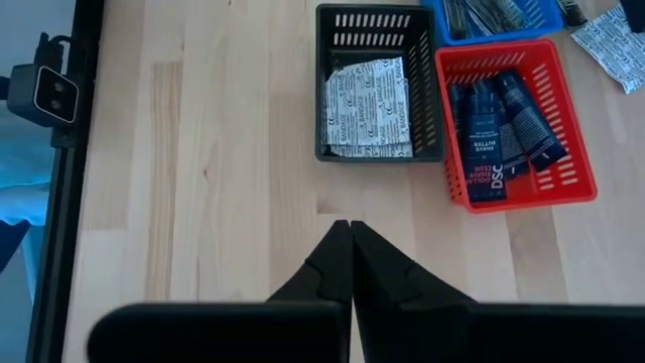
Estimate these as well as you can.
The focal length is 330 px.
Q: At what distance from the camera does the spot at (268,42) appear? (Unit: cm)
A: 36.0 centimetres
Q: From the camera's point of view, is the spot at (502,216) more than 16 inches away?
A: no
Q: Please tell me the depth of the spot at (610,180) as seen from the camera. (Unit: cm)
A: 33.1 centimetres
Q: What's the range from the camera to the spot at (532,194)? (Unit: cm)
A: 32.1 centimetres
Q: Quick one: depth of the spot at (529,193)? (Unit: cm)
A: 32.2 centimetres
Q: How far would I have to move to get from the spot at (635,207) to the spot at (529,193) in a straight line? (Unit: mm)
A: 110 millimetres
